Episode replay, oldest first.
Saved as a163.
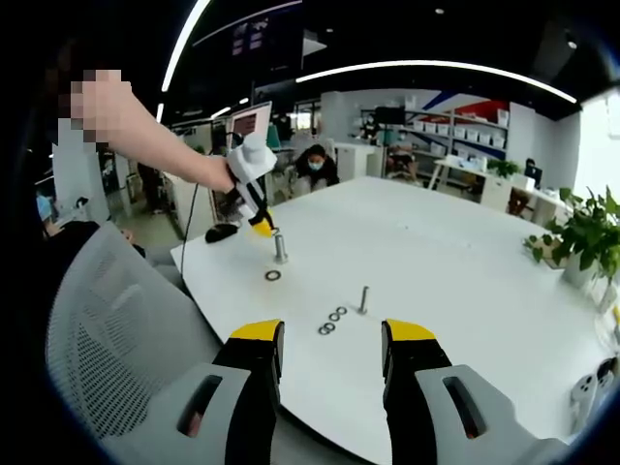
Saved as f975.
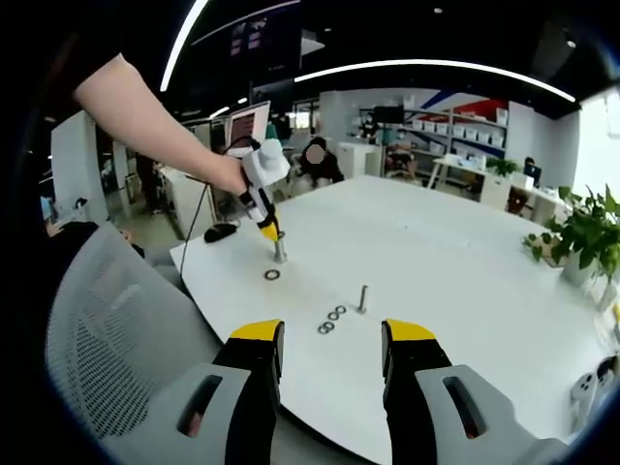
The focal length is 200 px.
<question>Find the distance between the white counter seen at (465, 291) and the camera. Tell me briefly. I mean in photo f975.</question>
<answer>36.0 cm from the camera.</answer>
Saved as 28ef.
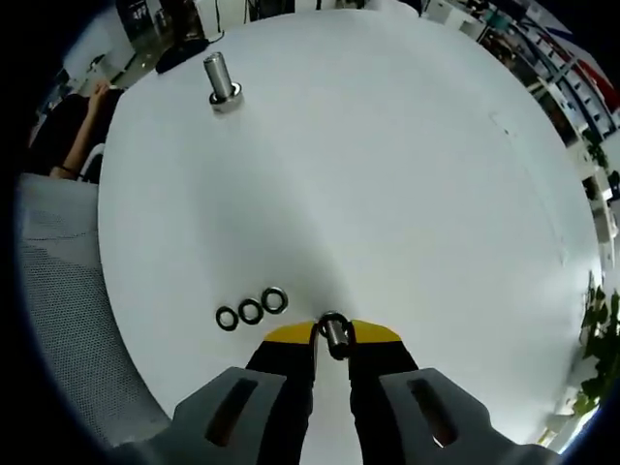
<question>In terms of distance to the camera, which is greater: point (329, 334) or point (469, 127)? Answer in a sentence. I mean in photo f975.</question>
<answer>Point (469, 127) is more distant.</answer>
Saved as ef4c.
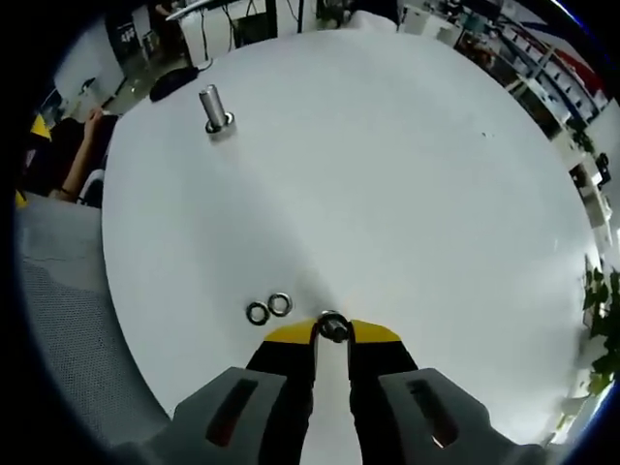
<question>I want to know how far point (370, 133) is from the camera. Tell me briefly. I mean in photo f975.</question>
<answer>Estimated at 436.5 cm.</answer>
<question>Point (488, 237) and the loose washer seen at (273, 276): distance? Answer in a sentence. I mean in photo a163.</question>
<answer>It comes to 72.5 cm.</answer>
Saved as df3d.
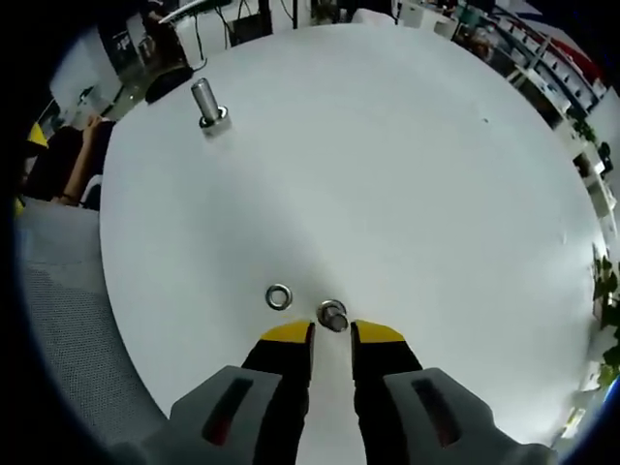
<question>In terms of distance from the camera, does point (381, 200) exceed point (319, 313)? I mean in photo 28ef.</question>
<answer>Yes</answer>
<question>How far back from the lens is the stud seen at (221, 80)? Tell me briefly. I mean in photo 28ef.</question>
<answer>About 13.5 cm.</answer>
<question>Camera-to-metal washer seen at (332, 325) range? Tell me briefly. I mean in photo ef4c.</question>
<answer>11.8 cm, roughly.</answer>
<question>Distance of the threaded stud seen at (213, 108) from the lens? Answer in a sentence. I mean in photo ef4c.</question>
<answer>It's 16.0 cm away.</answer>
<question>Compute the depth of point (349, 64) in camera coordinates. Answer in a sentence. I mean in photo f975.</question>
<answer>It's roughly 338.6 cm from the lens.</answer>
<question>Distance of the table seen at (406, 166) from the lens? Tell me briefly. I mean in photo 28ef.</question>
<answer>Looks like 16.7 cm.</answer>
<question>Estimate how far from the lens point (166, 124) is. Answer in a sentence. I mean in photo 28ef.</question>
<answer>It's 16.3 cm away.</answer>
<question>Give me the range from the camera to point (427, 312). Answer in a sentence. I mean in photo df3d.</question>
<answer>The depth is 13.8 cm.</answer>
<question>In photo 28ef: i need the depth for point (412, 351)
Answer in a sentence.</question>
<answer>Point (412, 351) sits about 13.1 cm away.</answer>
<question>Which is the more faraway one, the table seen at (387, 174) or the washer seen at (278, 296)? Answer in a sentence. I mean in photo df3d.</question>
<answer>The table is further.</answer>
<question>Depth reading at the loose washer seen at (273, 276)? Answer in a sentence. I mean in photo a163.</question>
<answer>It's 42.8 cm away.</answer>
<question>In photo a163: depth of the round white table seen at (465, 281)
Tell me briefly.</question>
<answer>About 39.1 cm.</answer>
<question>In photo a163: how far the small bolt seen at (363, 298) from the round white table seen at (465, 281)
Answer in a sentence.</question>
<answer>I get 27.4 cm.</answer>
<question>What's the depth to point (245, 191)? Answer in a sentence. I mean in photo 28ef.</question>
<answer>It's 15.0 cm away.</answer>
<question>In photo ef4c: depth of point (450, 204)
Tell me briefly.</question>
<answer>Maybe 19.1 cm.</answer>
